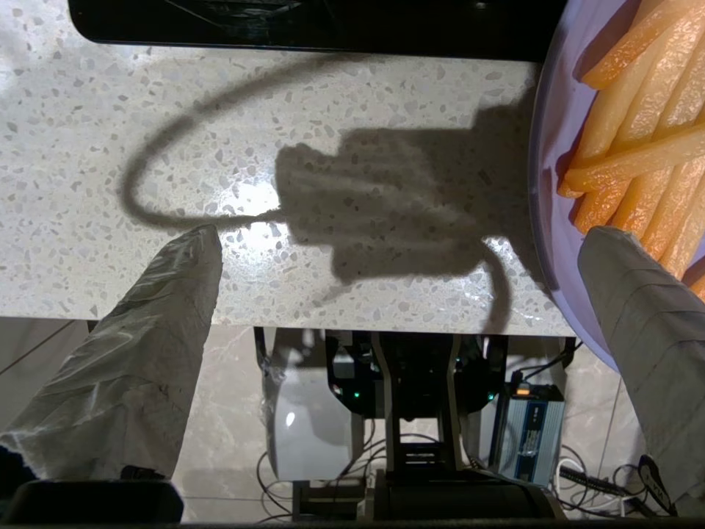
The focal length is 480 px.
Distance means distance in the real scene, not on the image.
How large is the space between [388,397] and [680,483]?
75.3 centimetres

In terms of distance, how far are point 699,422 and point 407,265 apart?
0.367 feet

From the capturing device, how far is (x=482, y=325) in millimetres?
186

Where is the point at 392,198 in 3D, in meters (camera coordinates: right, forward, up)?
(0.014, 0.171, 0.024)

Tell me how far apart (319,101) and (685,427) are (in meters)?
0.135

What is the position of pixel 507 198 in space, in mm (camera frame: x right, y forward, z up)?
(55, 170, 24)

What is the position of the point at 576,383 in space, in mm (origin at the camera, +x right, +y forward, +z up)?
(520, 1091, -277)

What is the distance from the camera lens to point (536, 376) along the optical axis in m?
0.845

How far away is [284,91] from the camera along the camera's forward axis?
0.529 feet

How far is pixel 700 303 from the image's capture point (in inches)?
3.66

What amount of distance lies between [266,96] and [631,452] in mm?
1318

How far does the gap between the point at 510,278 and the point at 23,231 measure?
184 millimetres

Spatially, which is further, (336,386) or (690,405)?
(336,386)

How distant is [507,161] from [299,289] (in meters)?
0.089

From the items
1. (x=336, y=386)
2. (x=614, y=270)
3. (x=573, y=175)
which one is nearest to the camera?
(x=614, y=270)

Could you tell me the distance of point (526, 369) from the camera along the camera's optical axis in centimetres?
85.1

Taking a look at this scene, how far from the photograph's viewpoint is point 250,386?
46.36 inches

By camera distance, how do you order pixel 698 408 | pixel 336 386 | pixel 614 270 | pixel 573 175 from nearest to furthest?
pixel 698 408, pixel 614 270, pixel 573 175, pixel 336 386

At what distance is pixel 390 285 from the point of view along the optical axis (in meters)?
0.182

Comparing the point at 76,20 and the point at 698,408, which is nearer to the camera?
the point at 698,408

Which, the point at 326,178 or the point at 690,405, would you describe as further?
the point at 326,178

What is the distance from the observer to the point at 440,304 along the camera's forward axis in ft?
0.604

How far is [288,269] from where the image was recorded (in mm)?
182
